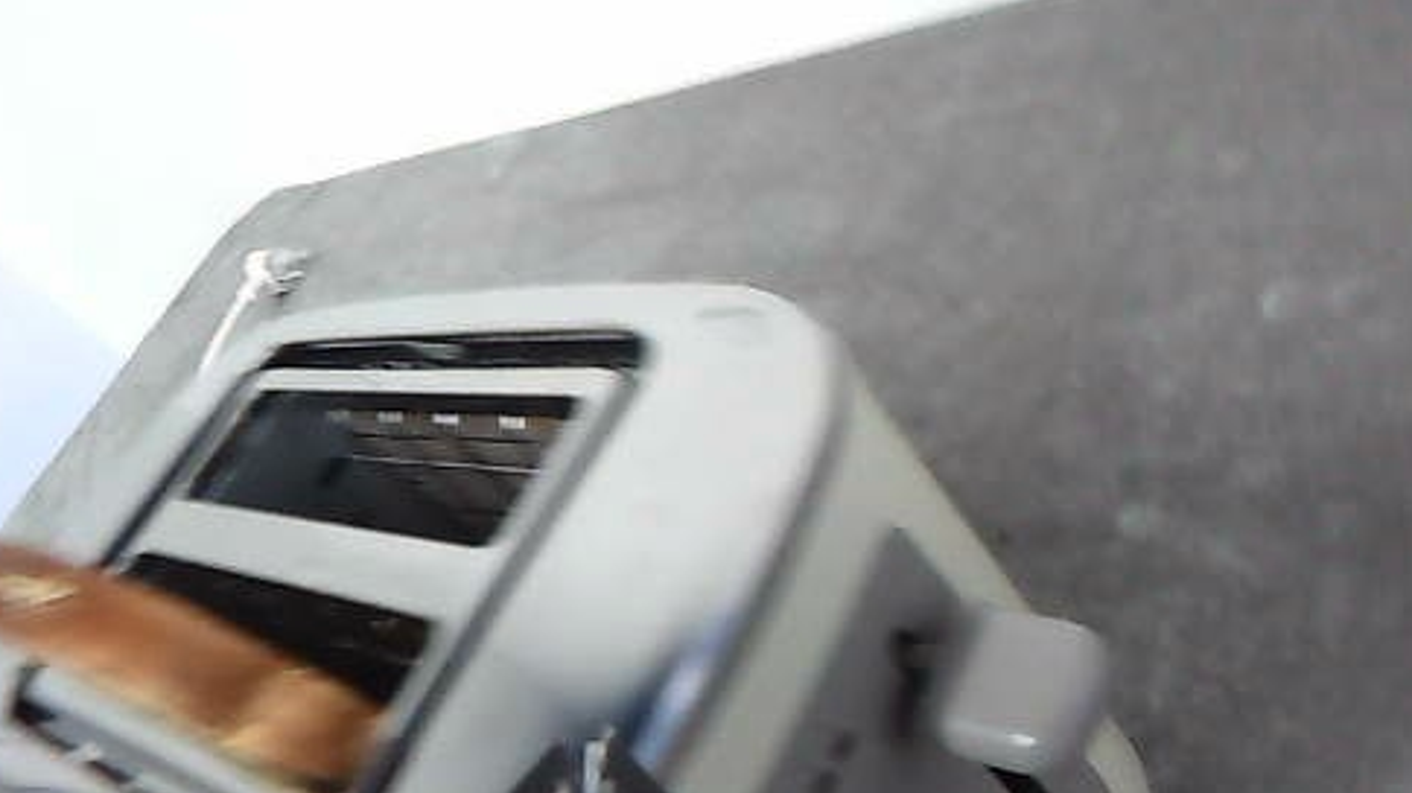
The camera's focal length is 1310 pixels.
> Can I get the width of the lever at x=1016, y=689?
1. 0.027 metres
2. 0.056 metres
1. 0.027 metres
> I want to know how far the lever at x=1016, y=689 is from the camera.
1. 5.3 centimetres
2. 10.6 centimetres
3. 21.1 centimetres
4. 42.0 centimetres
3. 21.1 centimetres
